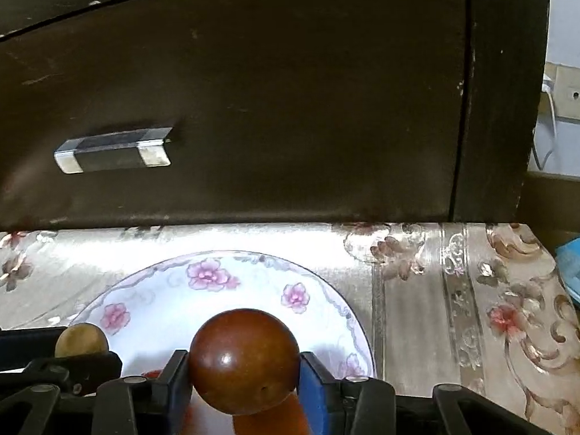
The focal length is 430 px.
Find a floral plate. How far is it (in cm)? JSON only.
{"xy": [153, 313], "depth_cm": 25.5}
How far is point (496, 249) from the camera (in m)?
0.24
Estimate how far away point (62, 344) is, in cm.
18.3
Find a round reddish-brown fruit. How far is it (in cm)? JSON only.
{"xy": [245, 359], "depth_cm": 12.5}
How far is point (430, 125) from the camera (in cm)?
21.9
